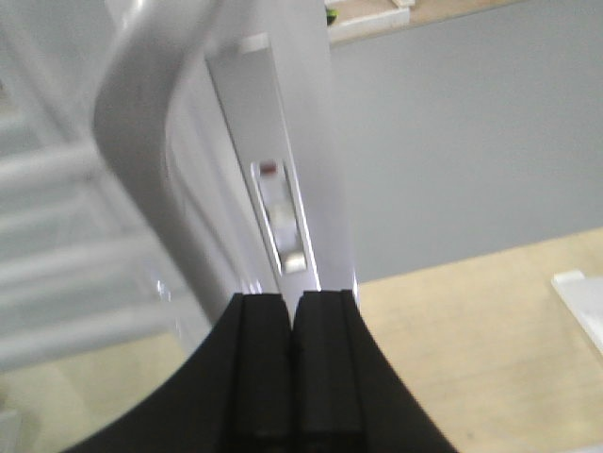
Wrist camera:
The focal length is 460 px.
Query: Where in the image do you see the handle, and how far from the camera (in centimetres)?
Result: (141, 142), 17.1 cm
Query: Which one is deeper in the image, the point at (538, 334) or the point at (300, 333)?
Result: point at (538, 334)
